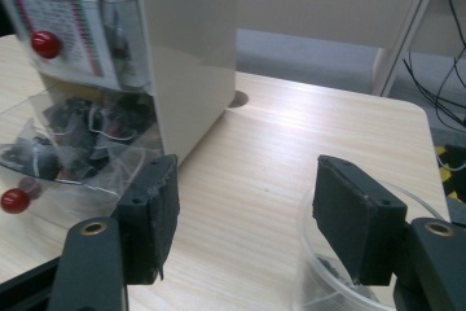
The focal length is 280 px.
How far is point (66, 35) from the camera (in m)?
0.18
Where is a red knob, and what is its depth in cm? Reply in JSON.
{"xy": [44, 42], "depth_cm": 17.8}
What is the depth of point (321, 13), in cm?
134.1
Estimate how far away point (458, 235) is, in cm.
6.2
